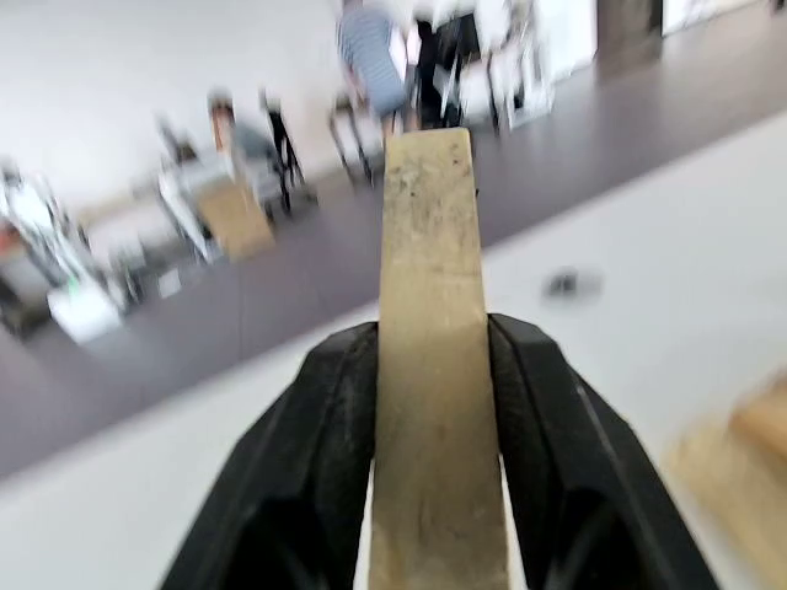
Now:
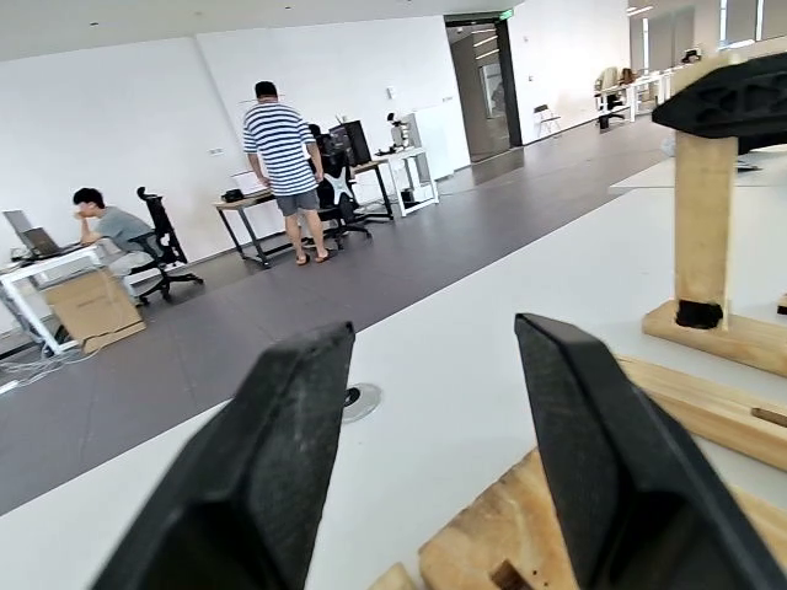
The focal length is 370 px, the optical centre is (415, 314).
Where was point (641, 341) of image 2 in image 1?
out of view
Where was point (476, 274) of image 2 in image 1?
[675, 172]
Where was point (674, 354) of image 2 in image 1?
out of view
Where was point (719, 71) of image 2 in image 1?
out of view
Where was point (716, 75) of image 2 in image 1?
out of view
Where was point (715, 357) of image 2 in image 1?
out of view
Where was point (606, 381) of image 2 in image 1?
on the gripper
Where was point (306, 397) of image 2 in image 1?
on the gripper
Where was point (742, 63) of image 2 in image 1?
out of view
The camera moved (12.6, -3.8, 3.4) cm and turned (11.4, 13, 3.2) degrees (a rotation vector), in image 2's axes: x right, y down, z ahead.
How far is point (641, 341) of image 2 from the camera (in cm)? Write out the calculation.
Same point in image 1: out of view, so can't triangulate
Depth ≈ 34.1 cm
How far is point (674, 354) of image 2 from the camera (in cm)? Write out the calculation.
Same point in image 1: out of view, so can't triangulate
Depth ≈ 31.5 cm
